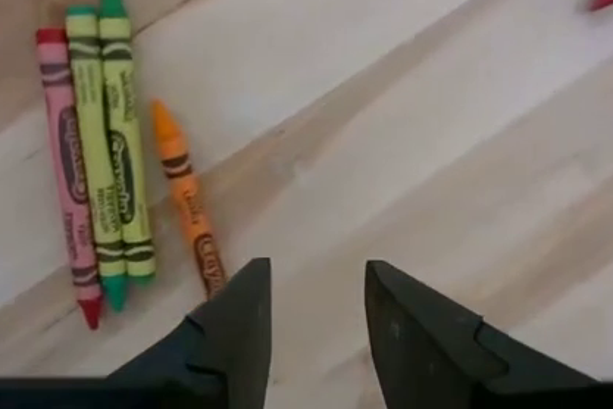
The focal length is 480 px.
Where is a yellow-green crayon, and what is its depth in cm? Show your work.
Position in the image: (83, 15)
Opposite edges: (79, 7), (115, 308)
Size in pixels = √((115 - 79)² + (308 - 7)²) = 303 px
Actual size ≈ 8.9 cm
Distance = focal length × actual size / size in pixels = 480 × 8.9 / 303 = 14.1 cm
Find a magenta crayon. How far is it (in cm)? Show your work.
Position in the image: (49, 37)
Opposite edges: (49, 29), (92, 329)
Size in pixels = √((92 - 49)² + (329 - 29)²) = 303 px
Actual size ≈ 9.0 cm
Distance = focal length × actual size / size in pixels = 480 × 9.0 / 303 = 14.3 cm
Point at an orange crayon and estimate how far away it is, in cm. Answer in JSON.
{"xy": [171, 140], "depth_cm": 14.4}
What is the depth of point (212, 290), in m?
0.16
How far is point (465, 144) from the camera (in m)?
0.17
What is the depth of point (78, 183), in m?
0.14
